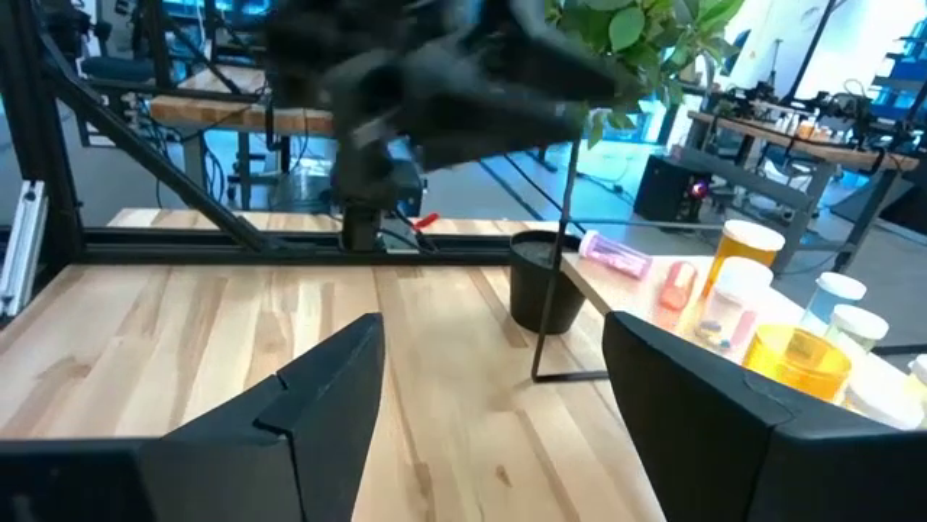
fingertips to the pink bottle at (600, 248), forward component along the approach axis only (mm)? 323
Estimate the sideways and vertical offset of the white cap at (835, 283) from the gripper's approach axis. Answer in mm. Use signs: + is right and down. [249, 75]
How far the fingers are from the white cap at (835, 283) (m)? 0.329
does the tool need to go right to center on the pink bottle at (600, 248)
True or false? True.
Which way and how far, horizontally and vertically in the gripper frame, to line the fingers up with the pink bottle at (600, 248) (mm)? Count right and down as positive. [121, 93]
